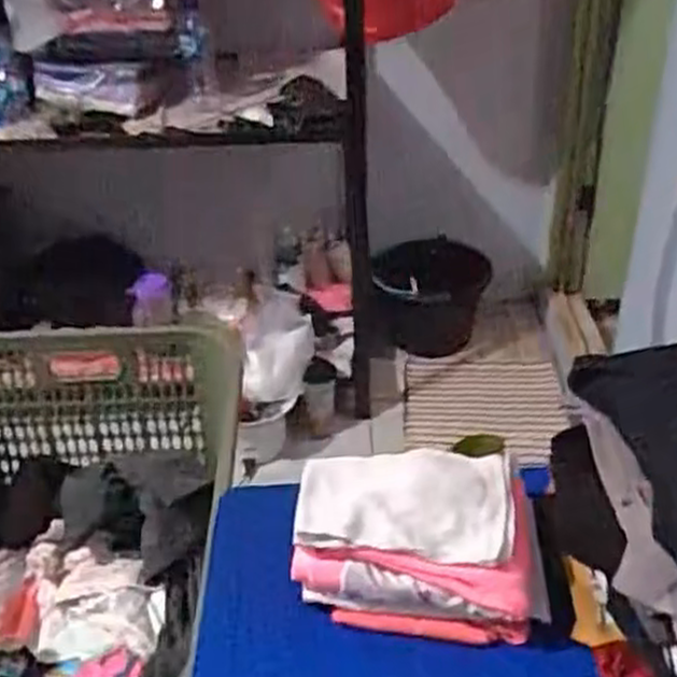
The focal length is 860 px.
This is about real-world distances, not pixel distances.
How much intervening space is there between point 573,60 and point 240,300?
40.21 inches

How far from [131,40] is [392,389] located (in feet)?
3.395

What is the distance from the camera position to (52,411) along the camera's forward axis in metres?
1.187

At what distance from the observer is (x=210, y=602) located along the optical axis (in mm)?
765

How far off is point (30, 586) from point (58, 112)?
97.4cm

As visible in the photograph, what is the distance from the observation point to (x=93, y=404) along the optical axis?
3.859 feet

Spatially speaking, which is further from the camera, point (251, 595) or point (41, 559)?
point (41, 559)

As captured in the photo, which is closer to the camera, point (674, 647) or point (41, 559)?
point (674, 647)

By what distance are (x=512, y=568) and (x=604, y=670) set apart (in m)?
0.101

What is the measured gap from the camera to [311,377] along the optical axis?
1.844 m

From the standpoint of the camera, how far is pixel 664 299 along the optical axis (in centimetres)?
107.9

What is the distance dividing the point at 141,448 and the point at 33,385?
0.168m

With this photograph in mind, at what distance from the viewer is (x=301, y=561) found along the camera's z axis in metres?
0.693

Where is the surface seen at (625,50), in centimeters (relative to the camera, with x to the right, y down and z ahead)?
(61.3, -61.6, 183.6)

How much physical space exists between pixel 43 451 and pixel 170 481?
0.828ft

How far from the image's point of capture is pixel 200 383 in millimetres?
1134

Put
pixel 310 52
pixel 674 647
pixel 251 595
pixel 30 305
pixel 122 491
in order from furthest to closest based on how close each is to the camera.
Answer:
pixel 30 305 → pixel 310 52 → pixel 122 491 → pixel 251 595 → pixel 674 647

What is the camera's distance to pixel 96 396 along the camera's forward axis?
1.175 metres

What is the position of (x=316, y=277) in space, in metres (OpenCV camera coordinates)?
(-0.057, -0.161, 2.260)

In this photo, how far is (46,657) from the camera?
3.483 ft

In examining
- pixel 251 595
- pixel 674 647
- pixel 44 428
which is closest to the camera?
pixel 674 647

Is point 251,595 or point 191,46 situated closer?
point 251,595

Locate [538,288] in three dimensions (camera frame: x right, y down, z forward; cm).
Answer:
(58.1, -14.4, 250.0)
